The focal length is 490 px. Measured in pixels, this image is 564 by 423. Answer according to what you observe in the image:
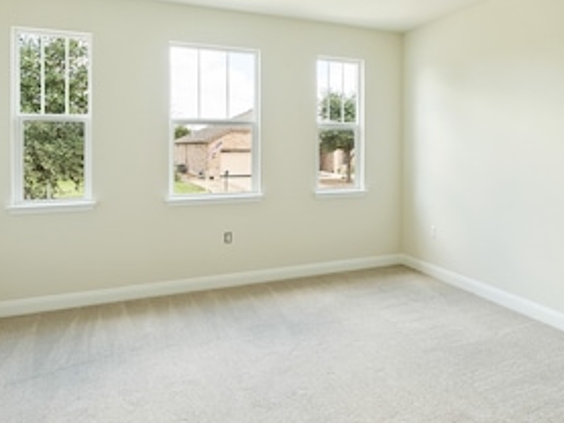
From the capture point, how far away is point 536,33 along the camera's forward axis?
138 inches

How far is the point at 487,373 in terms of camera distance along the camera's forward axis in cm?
298

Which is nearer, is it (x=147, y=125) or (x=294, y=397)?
(x=294, y=397)

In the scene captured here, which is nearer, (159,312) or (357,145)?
(159,312)

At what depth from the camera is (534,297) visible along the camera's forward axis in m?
3.81

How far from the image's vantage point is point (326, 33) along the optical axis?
15.7 ft

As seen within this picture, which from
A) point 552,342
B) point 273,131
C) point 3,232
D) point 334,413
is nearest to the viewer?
point 334,413

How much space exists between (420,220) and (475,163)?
103 cm

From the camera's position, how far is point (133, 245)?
4378mm

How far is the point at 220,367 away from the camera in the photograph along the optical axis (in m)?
3.16

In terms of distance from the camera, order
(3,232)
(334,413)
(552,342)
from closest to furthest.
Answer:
(334,413), (552,342), (3,232)

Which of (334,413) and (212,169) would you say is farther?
(212,169)

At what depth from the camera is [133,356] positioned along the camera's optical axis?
10.9ft

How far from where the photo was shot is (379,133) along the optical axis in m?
5.21

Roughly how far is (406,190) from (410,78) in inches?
48.4

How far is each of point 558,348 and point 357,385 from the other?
1.47 m

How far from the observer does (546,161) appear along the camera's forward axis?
3559 mm

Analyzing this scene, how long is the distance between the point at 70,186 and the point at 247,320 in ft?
6.03

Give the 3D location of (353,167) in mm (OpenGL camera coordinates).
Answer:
(800, 507, -5233)

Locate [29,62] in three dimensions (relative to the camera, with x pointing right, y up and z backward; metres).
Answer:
(-1.99, 1.22, -3.92)

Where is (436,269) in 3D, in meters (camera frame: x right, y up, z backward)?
(1.58, -0.55, -4.91)

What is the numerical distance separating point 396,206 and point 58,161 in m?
3.38

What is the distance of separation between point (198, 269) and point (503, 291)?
2689 mm
